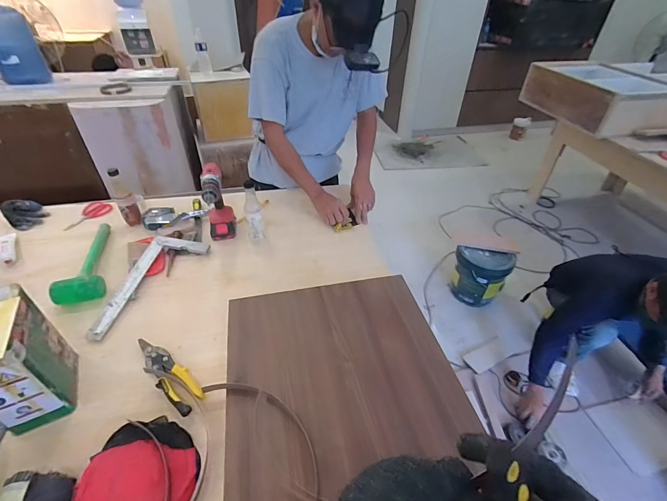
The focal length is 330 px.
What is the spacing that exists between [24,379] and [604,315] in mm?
1628

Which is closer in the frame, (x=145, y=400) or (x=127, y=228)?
(x=145, y=400)

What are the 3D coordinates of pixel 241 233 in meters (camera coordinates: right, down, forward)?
(-0.294, -0.055, 1.067)

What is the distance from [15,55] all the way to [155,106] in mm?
700

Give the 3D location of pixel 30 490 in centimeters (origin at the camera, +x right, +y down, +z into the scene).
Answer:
(-44.9, 35.6, 49.6)

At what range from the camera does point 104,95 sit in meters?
1.781

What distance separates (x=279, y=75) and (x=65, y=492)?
106.2 cm

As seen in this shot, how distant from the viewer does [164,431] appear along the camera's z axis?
0.606 metres

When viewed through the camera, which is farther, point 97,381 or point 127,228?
point 127,228

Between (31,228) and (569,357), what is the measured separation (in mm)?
1984

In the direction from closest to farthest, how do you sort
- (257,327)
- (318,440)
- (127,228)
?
(318,440) < (257,327) < (127,228)

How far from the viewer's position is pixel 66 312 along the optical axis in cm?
81.5

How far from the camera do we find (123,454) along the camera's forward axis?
1.868 ft

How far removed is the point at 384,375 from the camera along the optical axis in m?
0.693

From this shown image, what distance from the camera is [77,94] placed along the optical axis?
1.752 meters

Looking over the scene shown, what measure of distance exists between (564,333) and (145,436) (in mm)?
1465

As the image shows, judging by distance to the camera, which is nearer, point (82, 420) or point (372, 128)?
point (82, 420)

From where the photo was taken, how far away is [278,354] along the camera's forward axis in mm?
730

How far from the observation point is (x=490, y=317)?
1688mm

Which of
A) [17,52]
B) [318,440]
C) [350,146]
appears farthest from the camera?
[17,52]

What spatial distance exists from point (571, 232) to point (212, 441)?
8.249 ft

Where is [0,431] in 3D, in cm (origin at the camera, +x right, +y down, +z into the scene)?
(-60.6, 32.8, 61.0)

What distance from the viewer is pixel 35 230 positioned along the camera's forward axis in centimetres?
104.4
